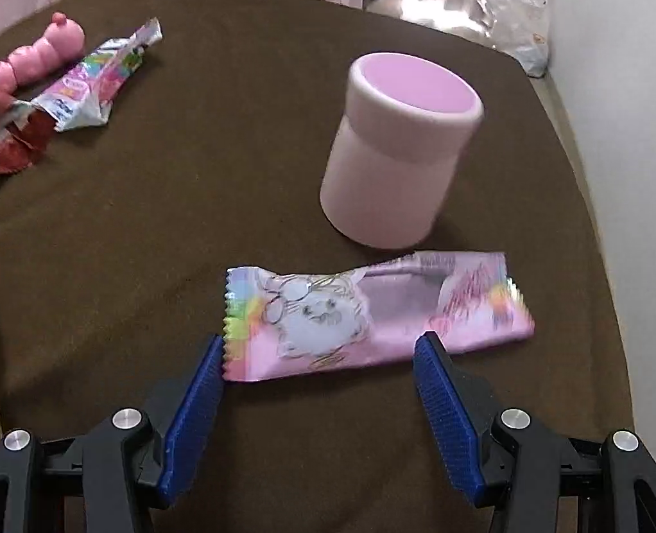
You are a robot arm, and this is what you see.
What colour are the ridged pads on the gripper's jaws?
Dark blue

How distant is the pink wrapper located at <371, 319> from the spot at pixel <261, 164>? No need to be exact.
Around 0.10 m, point to point.

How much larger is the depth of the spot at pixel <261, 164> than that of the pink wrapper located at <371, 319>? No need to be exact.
0.06 m farther.

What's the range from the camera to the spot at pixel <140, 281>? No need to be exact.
It's about 0.14 m away.

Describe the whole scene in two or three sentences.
A gripper with two black jaws and blue ridged pads reaches over a surface covered in dark brown cloth. A shiny pink packet with a cartoon character and rainbow-coloured edges lies by the jaws, with a pink cup-like object behind it. More colourful wrappers and a pink bumpy object sit at the upper left, and a pale wall is on the right.

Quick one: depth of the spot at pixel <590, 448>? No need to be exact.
The camera is 0.07 m from the spot at pixel <590, 448>.

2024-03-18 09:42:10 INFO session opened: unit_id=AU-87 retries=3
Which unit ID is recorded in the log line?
The unit ID recorded in the log line is AU-87.

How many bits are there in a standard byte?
Eight bits

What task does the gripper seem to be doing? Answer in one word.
Grasping

